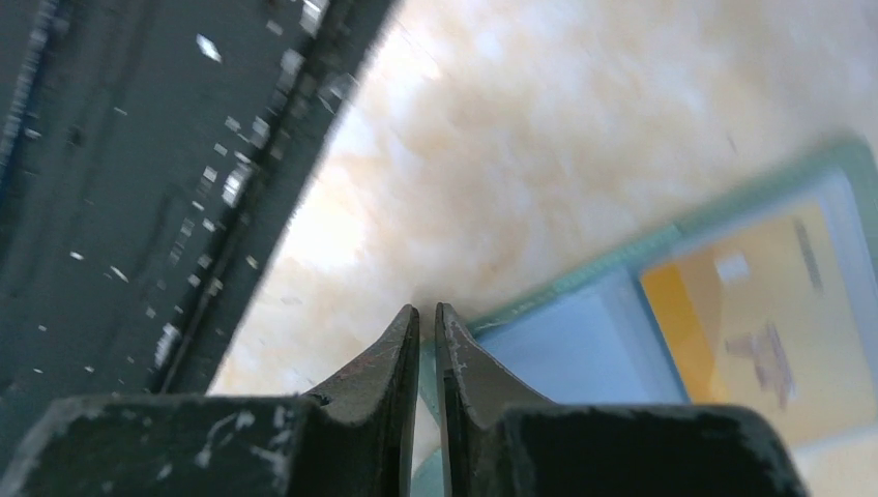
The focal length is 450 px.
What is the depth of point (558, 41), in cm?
12.9
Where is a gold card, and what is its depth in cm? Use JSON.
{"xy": [748, 297], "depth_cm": 14.5}
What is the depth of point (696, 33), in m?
0.13
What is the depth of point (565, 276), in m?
0.15
